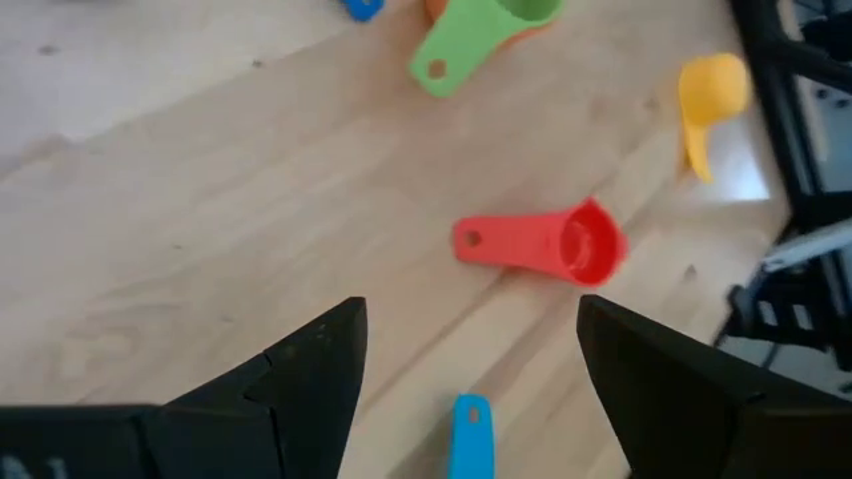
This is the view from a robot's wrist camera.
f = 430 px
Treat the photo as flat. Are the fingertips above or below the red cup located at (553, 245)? Below.
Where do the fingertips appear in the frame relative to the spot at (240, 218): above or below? Below.
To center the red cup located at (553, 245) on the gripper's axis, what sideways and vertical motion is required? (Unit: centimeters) Right 7.4 centimeters and down 4.7 centimeters.
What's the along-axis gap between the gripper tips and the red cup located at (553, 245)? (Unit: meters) 0.182 meters.
